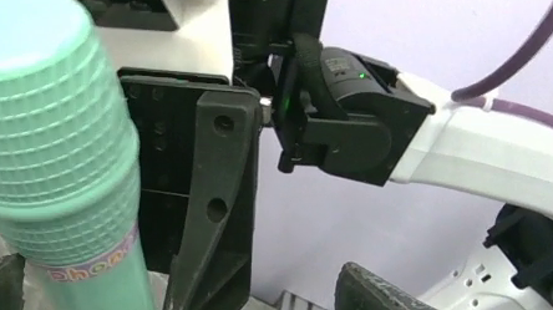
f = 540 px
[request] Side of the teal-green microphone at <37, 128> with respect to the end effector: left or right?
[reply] left
